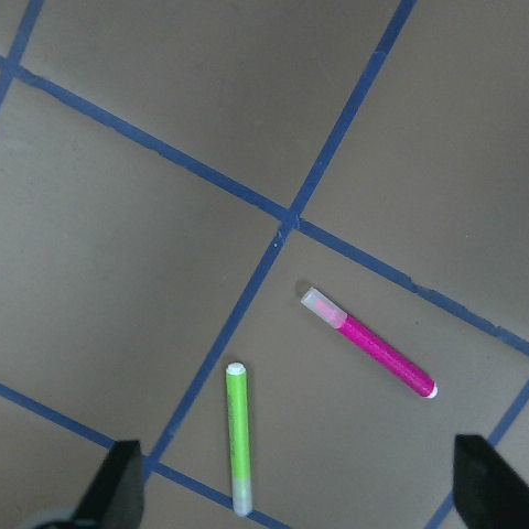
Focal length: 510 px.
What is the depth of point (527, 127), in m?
0.378
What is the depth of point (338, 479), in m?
0.435
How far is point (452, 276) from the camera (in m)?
0.400
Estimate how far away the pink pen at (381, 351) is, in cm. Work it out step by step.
Actual span ≈ 13.2 cm
Edges: (305, 293), (436, 394)
Span in the image = √((436 - 305)² + (394 - 293)²) = 165 px
Distance = focal length · actual span / span in the image = 510 · 13.2 / 165 = 40.8 cm
